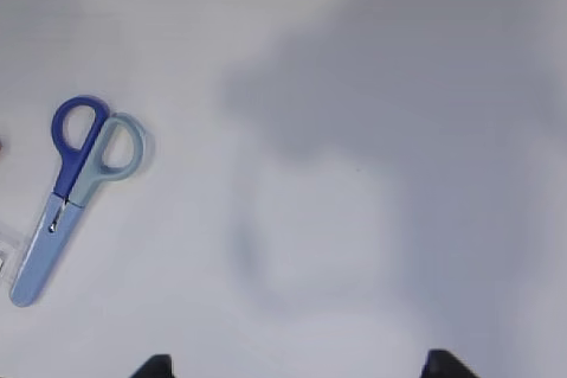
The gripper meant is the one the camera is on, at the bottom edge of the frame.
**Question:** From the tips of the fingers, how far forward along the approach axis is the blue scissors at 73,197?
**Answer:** 20.1 centimetres

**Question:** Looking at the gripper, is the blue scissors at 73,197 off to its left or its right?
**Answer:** left

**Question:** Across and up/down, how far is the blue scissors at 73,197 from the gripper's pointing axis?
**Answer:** 11.5 centimetres to the left, 3.3 centimetres down

